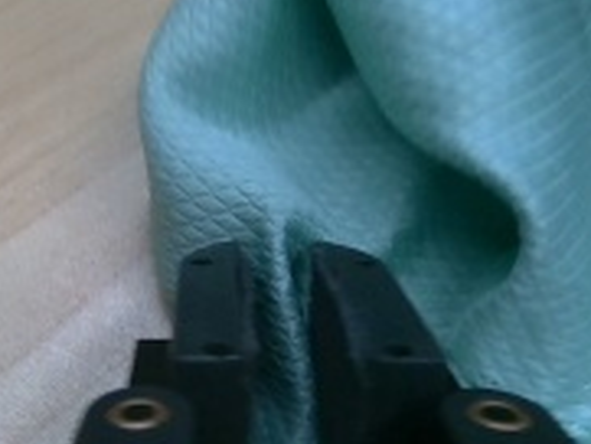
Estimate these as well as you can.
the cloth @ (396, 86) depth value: 11.0 centimetres
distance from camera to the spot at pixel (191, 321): 7.7 centimetres
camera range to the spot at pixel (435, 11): 9.5 centimetres
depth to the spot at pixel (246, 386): 7.1 centimetres
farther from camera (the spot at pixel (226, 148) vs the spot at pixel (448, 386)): the spot at pixel (226, 148)
